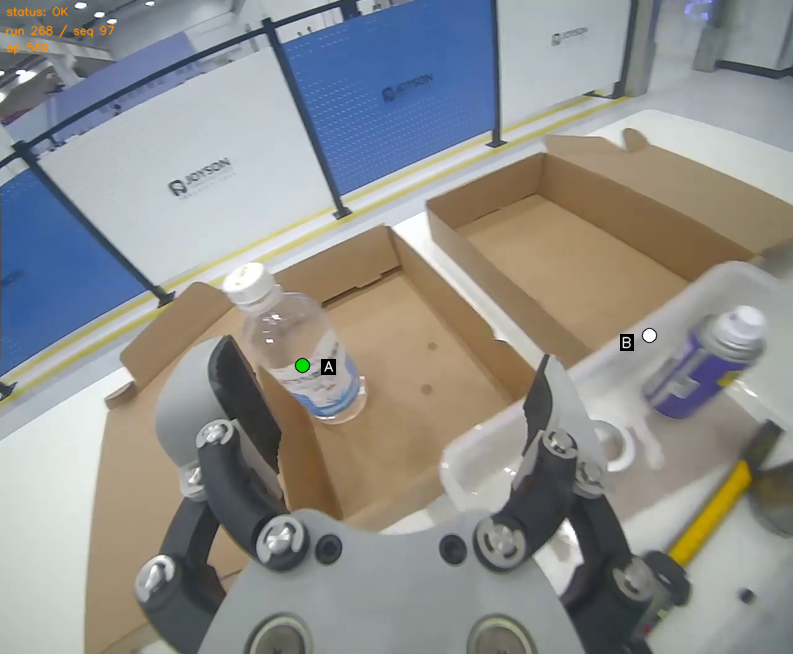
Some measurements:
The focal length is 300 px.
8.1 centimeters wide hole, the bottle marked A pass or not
yes

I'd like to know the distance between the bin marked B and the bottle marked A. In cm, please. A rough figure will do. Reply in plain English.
Roughly 26 centimeters in a straight line.

